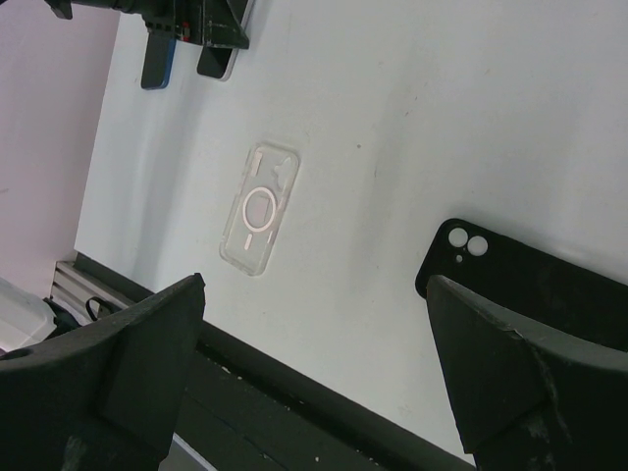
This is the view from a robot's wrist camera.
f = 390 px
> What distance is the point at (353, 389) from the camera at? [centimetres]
37.6
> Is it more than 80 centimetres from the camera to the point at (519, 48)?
No
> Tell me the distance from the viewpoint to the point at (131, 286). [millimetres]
617
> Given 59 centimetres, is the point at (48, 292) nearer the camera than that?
No
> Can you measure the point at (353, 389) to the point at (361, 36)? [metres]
0.363
